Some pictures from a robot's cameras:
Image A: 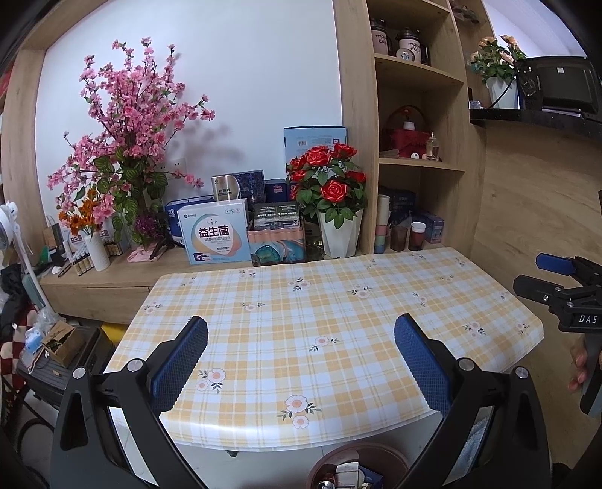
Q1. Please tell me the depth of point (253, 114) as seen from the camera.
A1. The depth is 92.0 cm.

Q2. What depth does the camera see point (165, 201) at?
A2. That's 105.2 cm.

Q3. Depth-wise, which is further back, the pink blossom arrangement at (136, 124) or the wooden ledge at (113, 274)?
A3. The farther one is the wooden ledge.

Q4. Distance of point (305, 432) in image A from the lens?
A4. Maybe 29.8 cm.

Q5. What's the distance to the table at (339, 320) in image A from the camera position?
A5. Somewhere near 54.7 cm.

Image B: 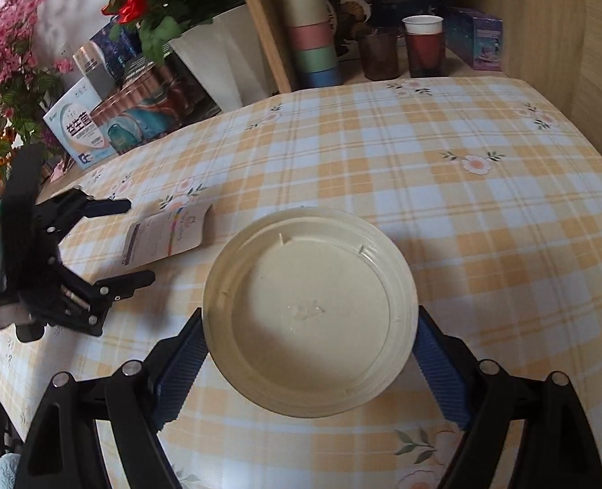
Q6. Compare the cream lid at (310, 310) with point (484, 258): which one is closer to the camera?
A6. It looks like the cream lid at (310, 310) is nearer.

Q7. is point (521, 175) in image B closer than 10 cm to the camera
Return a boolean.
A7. false

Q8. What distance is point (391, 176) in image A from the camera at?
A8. 105.2 cm from the camera.

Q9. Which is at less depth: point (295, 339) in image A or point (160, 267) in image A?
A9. Point (295, 339) in image A sits closer.

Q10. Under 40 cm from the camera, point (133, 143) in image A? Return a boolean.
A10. false

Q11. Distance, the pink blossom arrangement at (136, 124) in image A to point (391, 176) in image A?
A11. Looks like 116.9 cm.

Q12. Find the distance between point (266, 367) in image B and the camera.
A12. Point (266, 367) in image B sits about 11.2 cm away.

